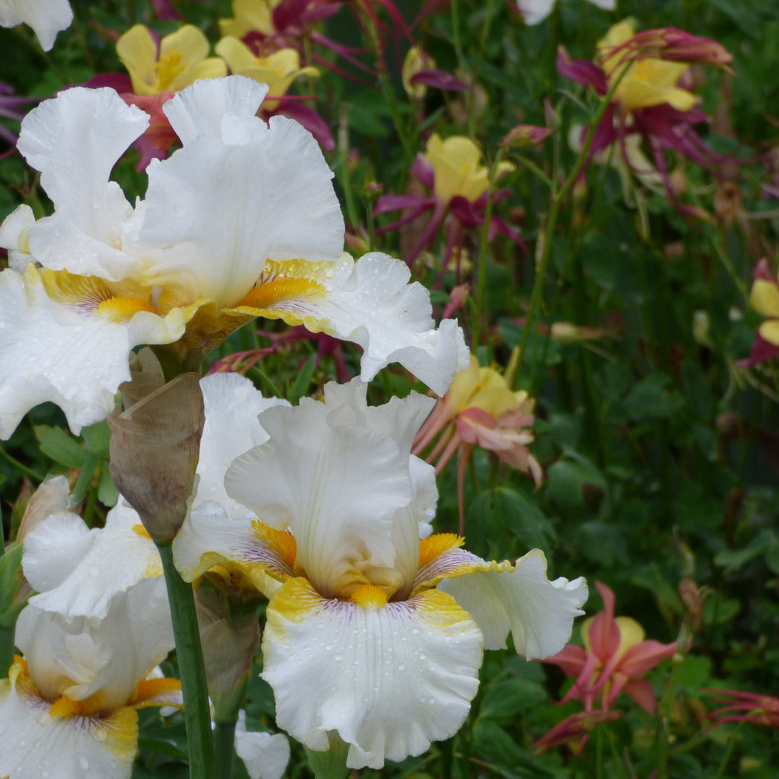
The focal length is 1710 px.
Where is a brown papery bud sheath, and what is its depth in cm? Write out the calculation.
Position in the image: (157, 448)
Endpoints: (156, 541), (159, 373)
Size in the image = sqrt((159 - 156)^2 + (541 - 373)^2) = 168 px
Actual size ≈ 4.4 cm
Distance = focal length * actual size / size in the image = 1710 * 4.4 / 168 = 44.8 cm
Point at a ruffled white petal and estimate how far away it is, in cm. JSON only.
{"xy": [43, 355], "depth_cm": 42.4}
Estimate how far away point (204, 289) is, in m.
0.453
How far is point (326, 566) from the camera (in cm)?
47.5
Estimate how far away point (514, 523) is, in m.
0.707
